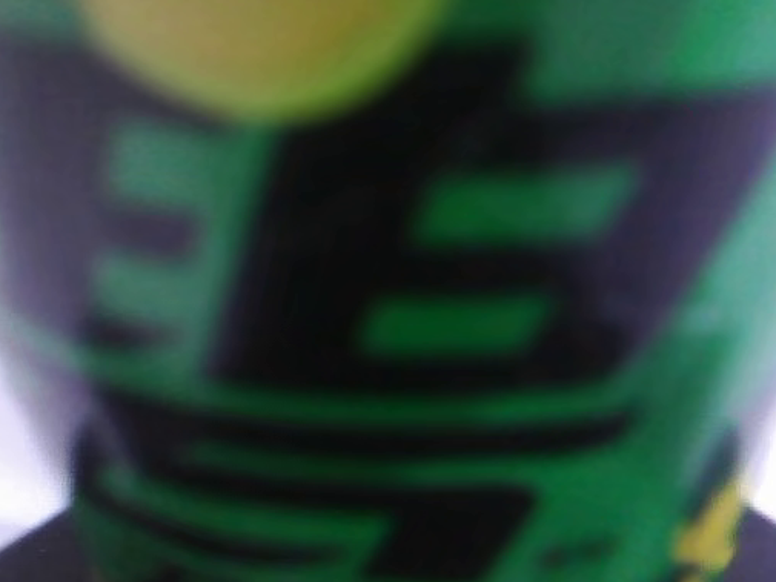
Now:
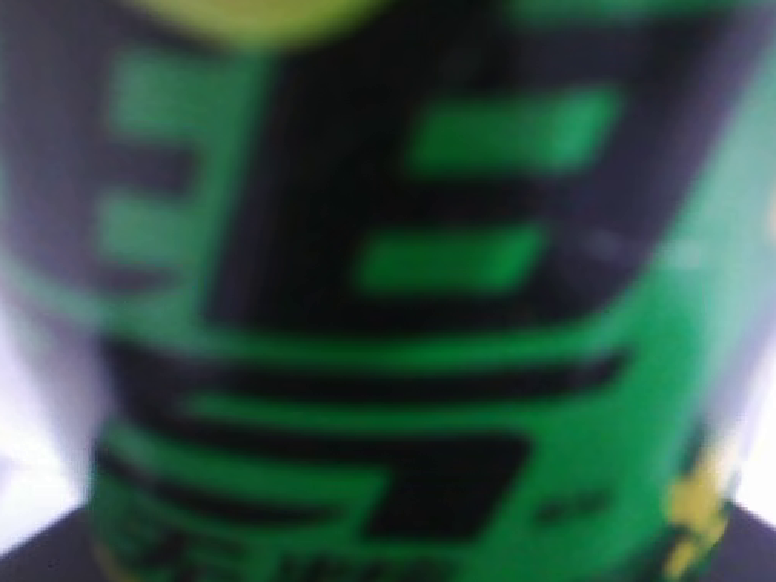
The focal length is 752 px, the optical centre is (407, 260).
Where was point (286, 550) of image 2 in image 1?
moved
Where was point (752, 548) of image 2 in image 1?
on the gripper
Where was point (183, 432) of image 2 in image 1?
on the gripper
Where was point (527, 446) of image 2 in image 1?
on the gripper
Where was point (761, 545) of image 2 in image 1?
on the gripper
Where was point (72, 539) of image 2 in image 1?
on the gripper
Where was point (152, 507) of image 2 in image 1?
on the gripper
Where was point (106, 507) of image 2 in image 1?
on the gripper
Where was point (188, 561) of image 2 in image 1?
on the gripper
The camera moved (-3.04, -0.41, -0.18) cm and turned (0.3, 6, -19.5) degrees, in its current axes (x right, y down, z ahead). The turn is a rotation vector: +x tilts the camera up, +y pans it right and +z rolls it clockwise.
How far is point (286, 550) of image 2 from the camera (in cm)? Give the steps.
Match in image 1: it moved, so can't triangulate
Depth by eye ≈ 6.1 cm
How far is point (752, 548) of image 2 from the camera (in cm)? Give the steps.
Match in image 1: it moves with the camera, so can't triangulate
Depth by eye ≈ 7.0 cm
